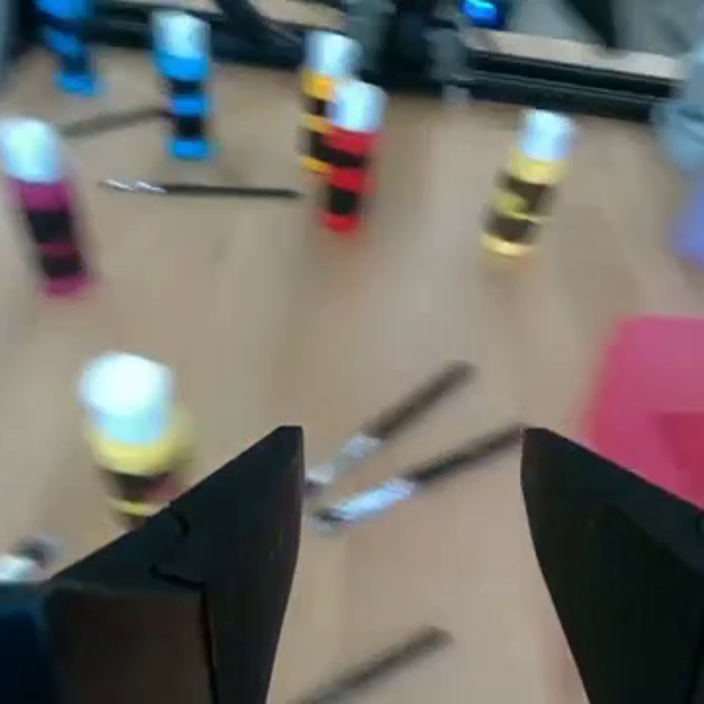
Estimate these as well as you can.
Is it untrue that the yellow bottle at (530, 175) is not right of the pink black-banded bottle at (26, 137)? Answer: Yes.
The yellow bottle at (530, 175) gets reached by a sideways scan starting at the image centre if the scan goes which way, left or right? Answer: Right.
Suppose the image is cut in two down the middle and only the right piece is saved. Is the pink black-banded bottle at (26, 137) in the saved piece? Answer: No.
